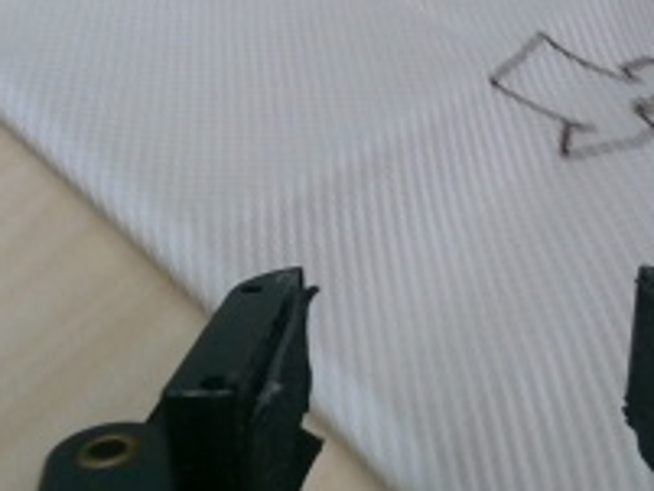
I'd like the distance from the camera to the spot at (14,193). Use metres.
0.217 metres.
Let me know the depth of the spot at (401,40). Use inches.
10.1 inches.
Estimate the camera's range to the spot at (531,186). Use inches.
8.3 inches.
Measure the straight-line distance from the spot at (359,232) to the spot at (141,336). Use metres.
0.065 metres.
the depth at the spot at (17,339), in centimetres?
18.5 centimetres.
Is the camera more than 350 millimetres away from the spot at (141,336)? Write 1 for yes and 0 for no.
0
